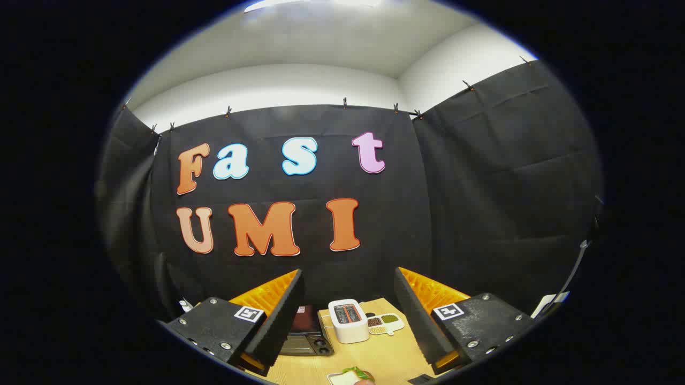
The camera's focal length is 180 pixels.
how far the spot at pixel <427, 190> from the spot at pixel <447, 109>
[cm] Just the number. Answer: 65.1
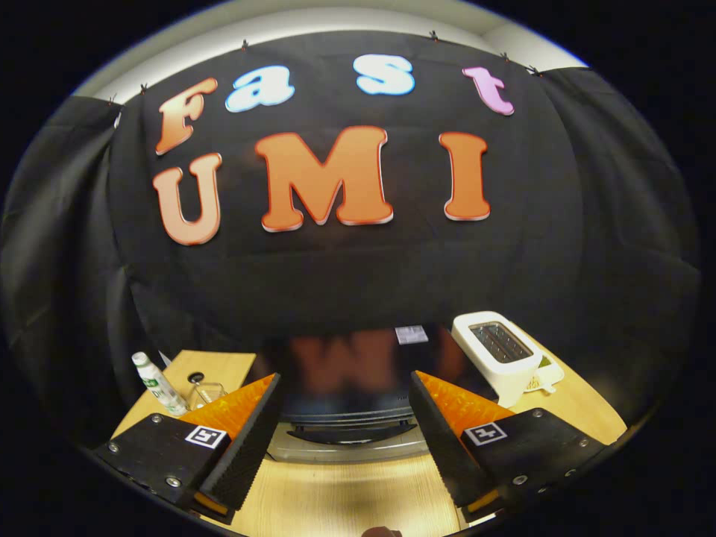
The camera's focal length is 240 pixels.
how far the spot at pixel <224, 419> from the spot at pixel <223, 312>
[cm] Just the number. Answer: 72.9
